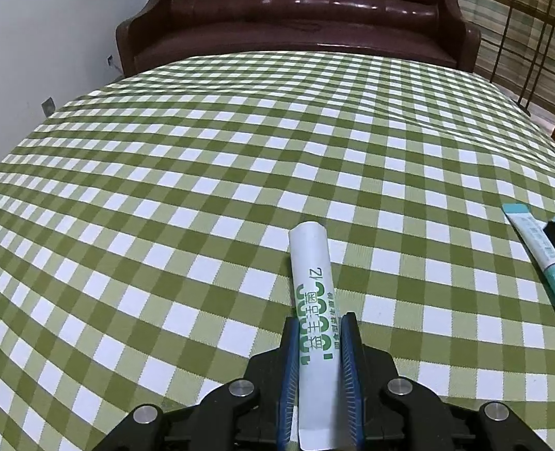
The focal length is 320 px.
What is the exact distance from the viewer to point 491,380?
0.106 m

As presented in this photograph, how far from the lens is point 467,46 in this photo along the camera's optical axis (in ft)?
3.750

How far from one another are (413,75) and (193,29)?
66.73 inches

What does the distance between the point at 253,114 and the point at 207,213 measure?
0.396ft

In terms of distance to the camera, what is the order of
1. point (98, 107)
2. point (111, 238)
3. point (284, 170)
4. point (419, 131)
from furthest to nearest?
point (98, 107), point (419, 131), point (284, 170), point (111, 238)

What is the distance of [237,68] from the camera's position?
405 millimetres

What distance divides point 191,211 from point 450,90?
1.220ft

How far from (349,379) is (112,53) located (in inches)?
91.80

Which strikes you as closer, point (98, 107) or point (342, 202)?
point (342, 202)

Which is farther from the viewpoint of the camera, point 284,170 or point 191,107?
point 191,107

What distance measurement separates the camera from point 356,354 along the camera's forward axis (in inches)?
3.45

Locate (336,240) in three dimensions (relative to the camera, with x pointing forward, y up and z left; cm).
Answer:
(16.6, -0.8, -3.1)

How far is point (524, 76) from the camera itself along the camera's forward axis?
4.197 feet

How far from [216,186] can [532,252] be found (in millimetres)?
209

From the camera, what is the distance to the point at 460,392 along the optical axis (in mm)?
105

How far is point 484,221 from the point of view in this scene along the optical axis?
171 millimetres

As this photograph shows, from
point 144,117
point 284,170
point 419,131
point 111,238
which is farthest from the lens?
point 144,117

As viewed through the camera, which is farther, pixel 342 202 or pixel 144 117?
pixel 144 117

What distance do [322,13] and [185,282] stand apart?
6.089 ft

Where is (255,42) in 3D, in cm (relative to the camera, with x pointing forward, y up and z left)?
(130.8, 86.1, 12.7)

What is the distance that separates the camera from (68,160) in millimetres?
240

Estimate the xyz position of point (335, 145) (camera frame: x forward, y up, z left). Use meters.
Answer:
(0.227, 0.060, -0.042)

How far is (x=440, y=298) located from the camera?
13.9cm
